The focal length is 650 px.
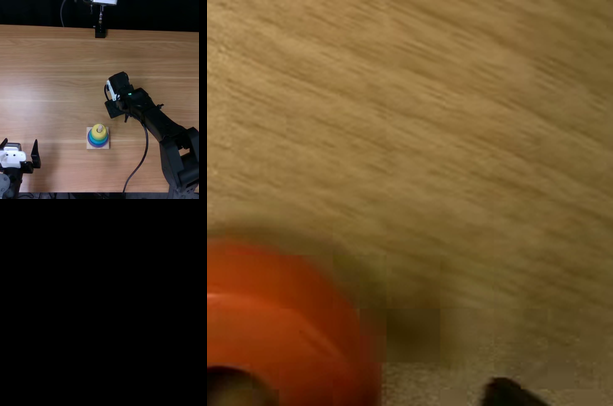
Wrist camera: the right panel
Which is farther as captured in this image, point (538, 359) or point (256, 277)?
point (538, 359)

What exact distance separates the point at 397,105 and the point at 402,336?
36 mm

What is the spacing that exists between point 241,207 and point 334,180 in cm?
1.4

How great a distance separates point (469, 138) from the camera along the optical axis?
3.96 inches

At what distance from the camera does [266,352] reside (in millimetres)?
80

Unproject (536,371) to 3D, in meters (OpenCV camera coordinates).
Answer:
(0.019, 0.027, 0.111)

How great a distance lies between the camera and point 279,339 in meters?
0.08

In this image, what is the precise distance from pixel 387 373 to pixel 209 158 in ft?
0.14

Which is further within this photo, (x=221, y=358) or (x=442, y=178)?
(x=442, y=178)

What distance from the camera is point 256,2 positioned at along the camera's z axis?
3.49 inches

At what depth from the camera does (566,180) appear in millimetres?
106

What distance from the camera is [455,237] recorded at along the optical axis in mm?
103

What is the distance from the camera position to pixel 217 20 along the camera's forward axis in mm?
88

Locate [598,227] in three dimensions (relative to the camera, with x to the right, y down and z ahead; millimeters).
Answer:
(28, 4, 108)

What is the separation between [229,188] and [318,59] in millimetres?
23

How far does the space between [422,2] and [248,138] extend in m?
0.03

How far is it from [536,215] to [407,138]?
0.02 m

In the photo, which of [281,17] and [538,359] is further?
[538,359]

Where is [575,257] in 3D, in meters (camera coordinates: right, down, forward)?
(0.025, 0.008, 0.109)

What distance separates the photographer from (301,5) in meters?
0.09

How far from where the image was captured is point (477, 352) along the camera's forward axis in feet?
0.35
